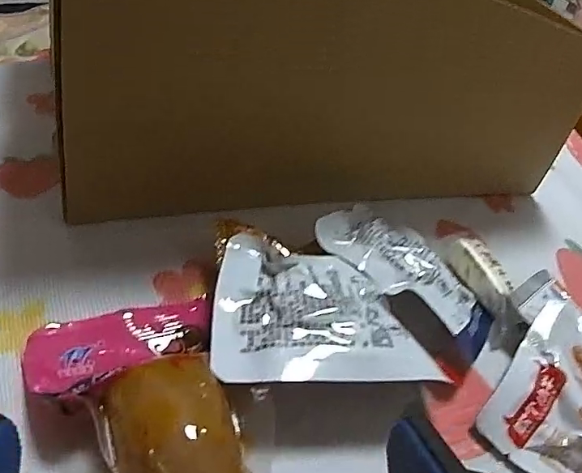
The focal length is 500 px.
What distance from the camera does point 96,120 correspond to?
16.4cm

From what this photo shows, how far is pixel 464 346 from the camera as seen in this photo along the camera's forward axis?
0.183 metres

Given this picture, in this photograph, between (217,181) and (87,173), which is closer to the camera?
(87,173)

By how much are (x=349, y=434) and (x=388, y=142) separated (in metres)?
0.135

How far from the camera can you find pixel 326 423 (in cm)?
16.2

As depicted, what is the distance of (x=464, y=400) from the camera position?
185 millimetres

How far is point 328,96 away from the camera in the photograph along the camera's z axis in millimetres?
197

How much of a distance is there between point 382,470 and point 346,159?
13.7 centimetres

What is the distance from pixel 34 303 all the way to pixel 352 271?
4.59 inches

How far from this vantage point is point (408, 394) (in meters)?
0.180

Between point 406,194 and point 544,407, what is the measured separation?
0.138 meters

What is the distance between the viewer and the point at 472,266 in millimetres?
227

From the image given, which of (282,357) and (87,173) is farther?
(87,173)

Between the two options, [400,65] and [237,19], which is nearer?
[237,19]

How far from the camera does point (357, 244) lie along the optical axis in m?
0.205

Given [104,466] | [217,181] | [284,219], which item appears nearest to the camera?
[104,466]

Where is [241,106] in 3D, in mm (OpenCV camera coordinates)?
(-18, -50, 184)

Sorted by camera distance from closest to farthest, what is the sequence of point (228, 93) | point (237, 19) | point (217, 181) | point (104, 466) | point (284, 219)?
point (104, 466)
point (237, 19)
point (228, 93)
point (217, 181)
point (284, 219)

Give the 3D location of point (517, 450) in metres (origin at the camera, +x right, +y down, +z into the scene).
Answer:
(0.093, 0.080, 0.168)

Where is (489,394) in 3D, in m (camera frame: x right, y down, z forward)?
(0.086, 0.063, 0.189)

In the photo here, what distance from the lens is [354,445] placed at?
158 millimetres

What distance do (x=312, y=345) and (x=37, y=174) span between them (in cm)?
15.6

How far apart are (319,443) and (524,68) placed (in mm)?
205
